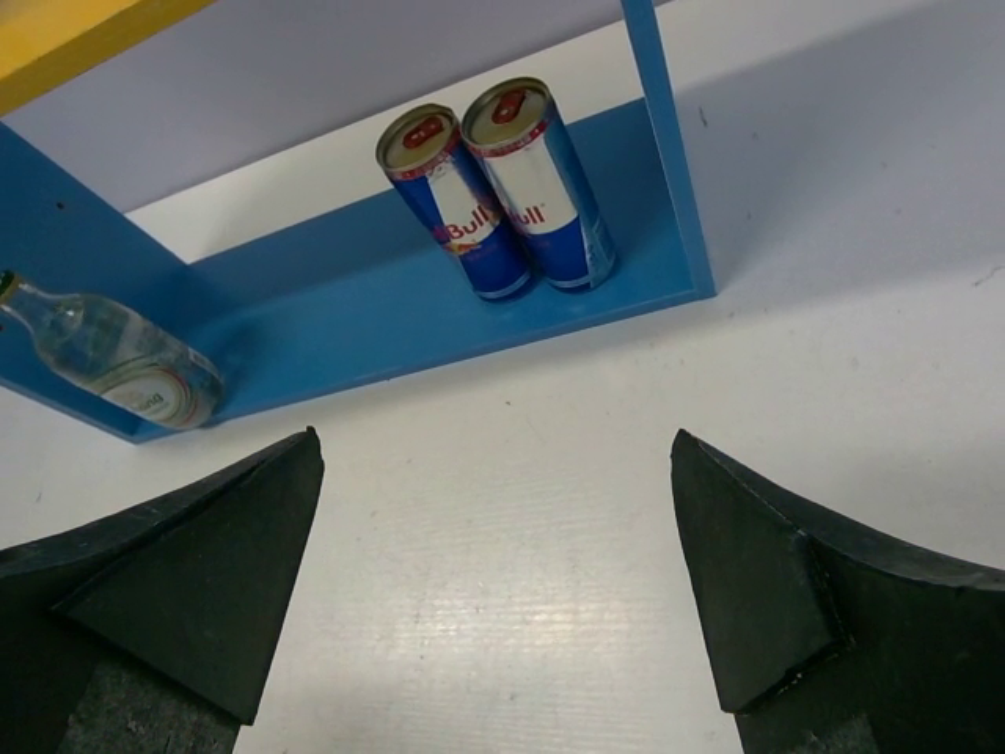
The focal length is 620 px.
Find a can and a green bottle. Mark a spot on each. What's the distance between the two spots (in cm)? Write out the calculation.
Can: pixel (424, 157), depth ≈ 33.1 cm
Green bottle: pixel (91, 341), depth ≈ 42.4 cm
Difference in the image plane ≈ 26.2 cm
Depth difference = 42.4 - 33.1 = 9.3 cm
Total distance = √(difference in the image plane² + depth difference²) = √(26.2² + 9.3²) = 27.8 cm
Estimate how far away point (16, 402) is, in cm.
65.5
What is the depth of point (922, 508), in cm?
29.0
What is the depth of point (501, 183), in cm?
33.5
